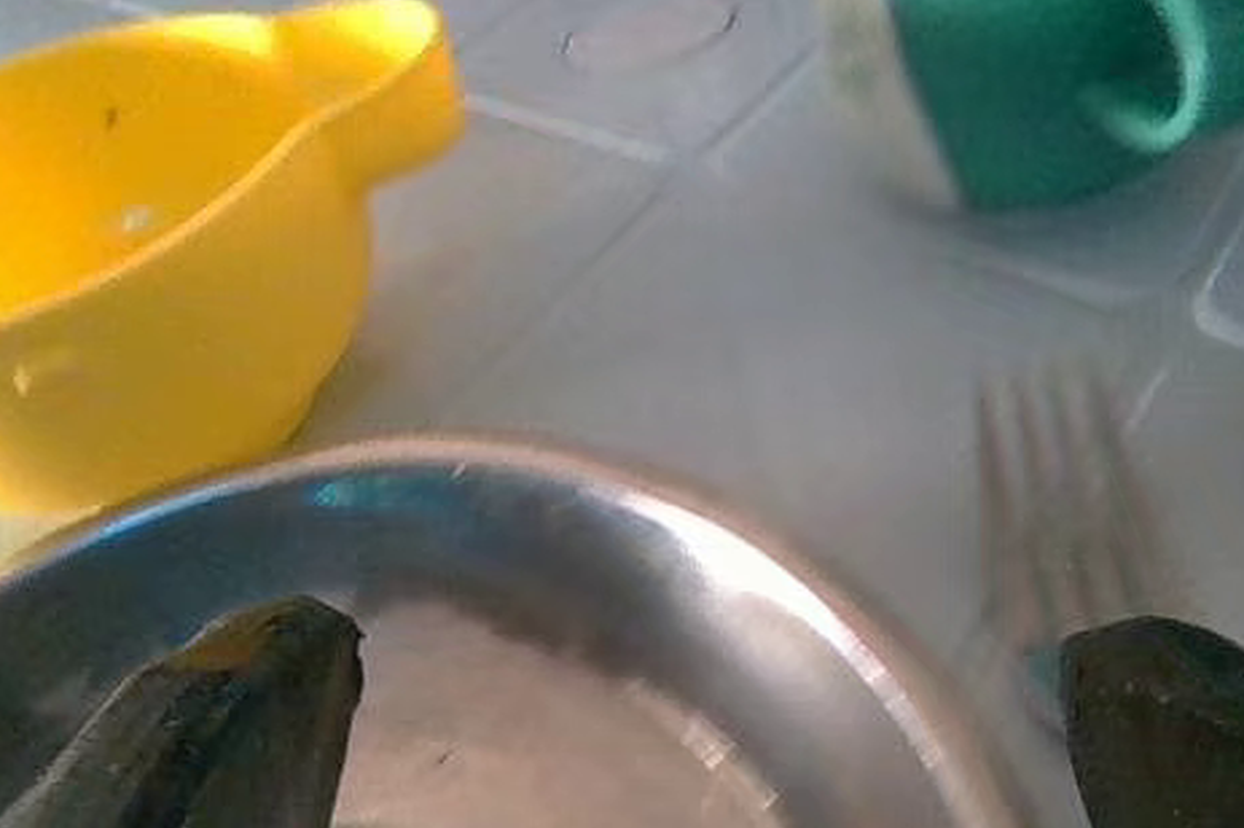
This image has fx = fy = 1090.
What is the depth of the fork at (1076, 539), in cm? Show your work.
True size ~ 2.5 cm
Endpoints: (985, 570), (1153, 514)
Size in pixels = sqrt((1153 - 985)**2 + (570 - 514)**2) = 177 px
Depth = focal length * true size / size in pixels = 1090 * 2.5 / 177 = 15.4 cm
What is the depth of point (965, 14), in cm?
16.4
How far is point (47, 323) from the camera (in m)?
0.145
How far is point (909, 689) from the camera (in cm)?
11.2
